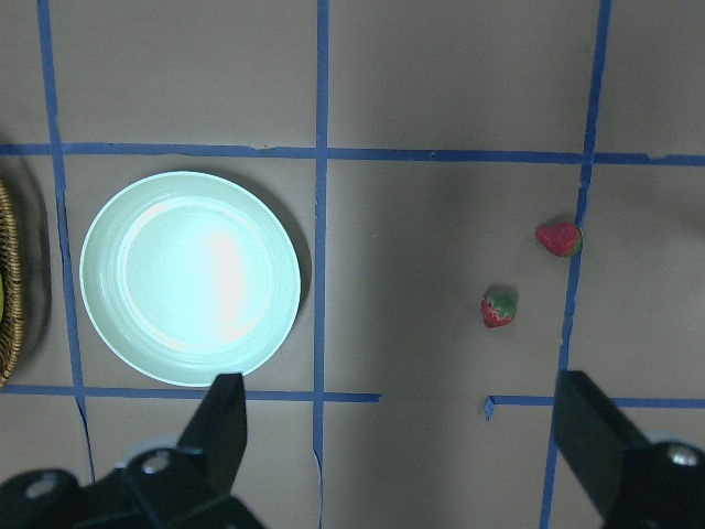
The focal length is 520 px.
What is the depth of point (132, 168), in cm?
46.5
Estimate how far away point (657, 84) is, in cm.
44.8
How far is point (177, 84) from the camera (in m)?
0.450
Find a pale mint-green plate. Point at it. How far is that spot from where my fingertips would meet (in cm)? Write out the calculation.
Where the fingertips would meet: at (398, 387), depth ~ 15.9 cm
Pale mint-green plate: at (190, 272), depth ~ 48.2 cm
Forward = object depth - fingertip depth = 48.2 - 15.9 = 32.3 cm
Right of the fingertips ~ -17.2 cm
Down from the fingertips ~ -2.9 cm
Distance = sqrt(forward**2 + right**2 + down**2) = sqrt(32.3**2 + (-17.2)**2 + (-2.9)**2) = 36.7 cm
